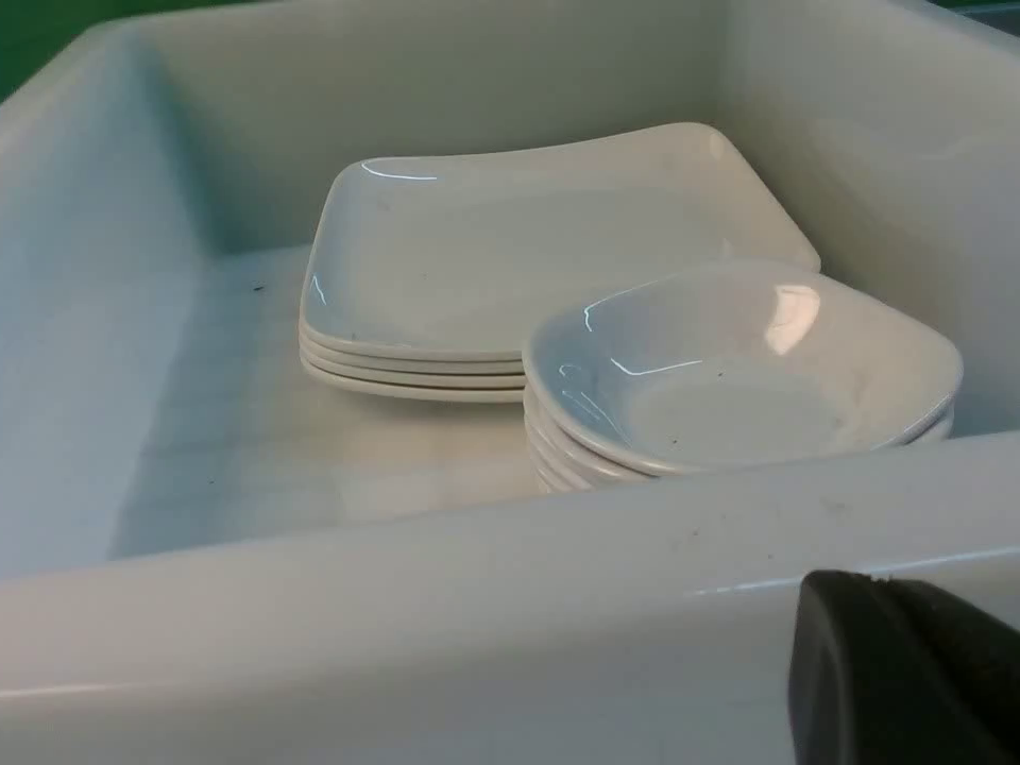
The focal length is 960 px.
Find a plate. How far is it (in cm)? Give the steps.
Pixel: (477, 240)
Endpoints: (306, 275), (791, 219)
Span in pixels = sqrt((791 - 306)^2 + (275 - 219)^2) = 488 px
Real span ≈ 22.7 cm
Depth = focal length * real span / span in pixels = 960 * 22.7 / 488 = 44.7 cm
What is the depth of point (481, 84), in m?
0.572
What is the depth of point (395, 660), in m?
0.134
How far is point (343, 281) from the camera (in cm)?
44.4
